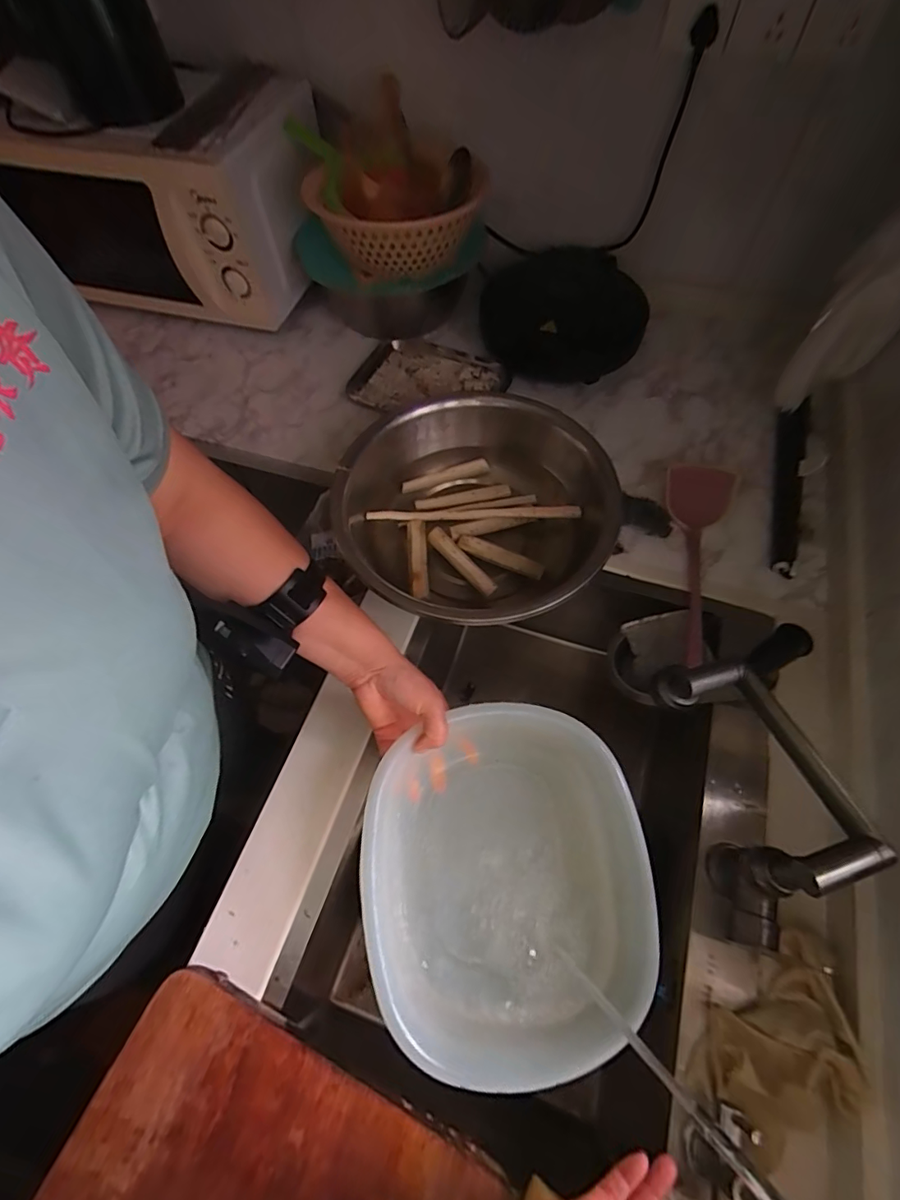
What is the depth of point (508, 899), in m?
0.431
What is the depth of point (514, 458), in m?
0.593
